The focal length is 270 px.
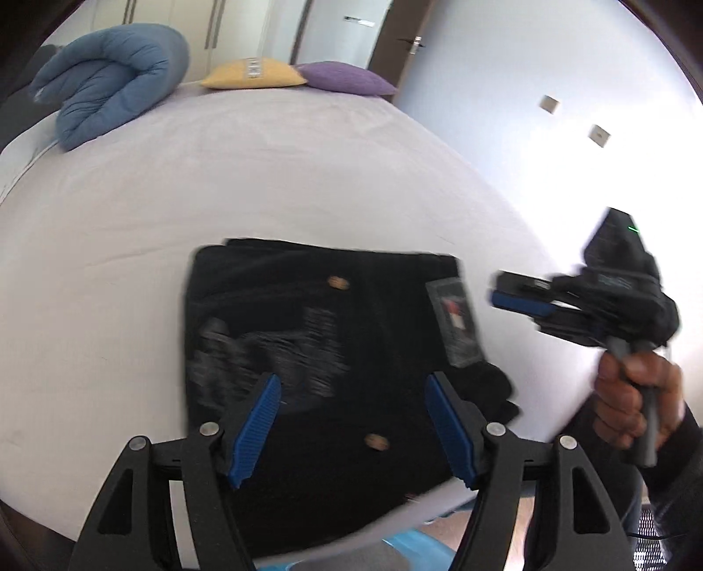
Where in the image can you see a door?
[395,39]

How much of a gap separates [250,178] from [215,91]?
690 millimetres

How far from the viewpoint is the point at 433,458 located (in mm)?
174

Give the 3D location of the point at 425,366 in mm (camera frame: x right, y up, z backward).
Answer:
(61, -53, -213)

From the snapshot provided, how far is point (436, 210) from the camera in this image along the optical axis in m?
0.402

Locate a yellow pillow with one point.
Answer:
(255,73)

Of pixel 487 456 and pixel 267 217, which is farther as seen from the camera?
pixel 267 217

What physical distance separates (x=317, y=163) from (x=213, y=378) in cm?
36.8

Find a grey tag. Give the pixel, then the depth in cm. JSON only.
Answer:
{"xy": [457, 325], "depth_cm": 24.5}

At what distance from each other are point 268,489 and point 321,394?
78 millimetres

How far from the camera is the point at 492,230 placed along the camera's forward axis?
1.374 feet

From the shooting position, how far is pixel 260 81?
0.657 metres

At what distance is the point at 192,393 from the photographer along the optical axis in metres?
0.159

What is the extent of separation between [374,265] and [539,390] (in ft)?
0.886

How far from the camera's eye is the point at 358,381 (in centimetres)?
19.3

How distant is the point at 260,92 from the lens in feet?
2.123

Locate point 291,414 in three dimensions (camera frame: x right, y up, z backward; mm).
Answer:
(-41, -76, -169)

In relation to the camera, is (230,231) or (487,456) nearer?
(487,456)

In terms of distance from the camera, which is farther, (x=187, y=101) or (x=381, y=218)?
(x=187, y=101)

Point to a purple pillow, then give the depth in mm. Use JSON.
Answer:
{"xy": [346, 79], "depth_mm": 752}

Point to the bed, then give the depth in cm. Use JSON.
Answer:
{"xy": [263, 175], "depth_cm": 34.8}

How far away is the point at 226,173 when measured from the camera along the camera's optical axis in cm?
33.7

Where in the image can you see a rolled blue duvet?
(110,83)
